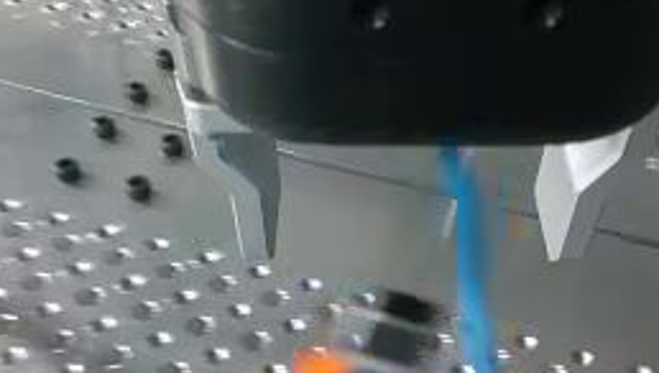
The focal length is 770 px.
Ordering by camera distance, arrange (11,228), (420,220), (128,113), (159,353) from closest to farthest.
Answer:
(159,353), (11,228), (420,220), (128,113)

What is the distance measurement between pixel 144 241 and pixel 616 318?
7.01 inches

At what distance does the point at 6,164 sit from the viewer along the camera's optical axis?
12.53 inches

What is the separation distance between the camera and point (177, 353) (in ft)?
0.838

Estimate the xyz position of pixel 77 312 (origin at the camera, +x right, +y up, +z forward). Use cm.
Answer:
(-8.5, -4.3, 26.5)

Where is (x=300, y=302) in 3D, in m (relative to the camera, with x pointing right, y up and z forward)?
(-0.010, -0.041, 0.277)

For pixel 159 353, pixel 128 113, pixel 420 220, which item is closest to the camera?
pixel 159 353

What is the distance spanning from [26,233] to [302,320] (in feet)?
0.355

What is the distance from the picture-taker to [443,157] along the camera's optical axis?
348 millimetres

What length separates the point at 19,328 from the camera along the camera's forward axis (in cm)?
25.9

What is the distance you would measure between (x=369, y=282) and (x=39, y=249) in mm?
120

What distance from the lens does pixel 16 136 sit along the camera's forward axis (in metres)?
0.333

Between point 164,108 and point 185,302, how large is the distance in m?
0.116

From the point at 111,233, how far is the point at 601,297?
0.187 metres

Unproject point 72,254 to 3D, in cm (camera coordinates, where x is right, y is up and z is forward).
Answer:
(-9.3, -2.5, 28.5)

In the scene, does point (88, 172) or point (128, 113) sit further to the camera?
point (128, 113)

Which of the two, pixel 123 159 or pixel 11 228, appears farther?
pixel 123 159

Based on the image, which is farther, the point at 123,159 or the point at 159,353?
the point at 123,159

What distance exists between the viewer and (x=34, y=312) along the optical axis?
0.263 metres

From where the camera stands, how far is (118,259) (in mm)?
288

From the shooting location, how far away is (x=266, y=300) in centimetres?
27.7

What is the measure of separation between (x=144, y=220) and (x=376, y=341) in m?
0.102

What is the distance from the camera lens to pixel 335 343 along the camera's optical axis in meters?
0.264
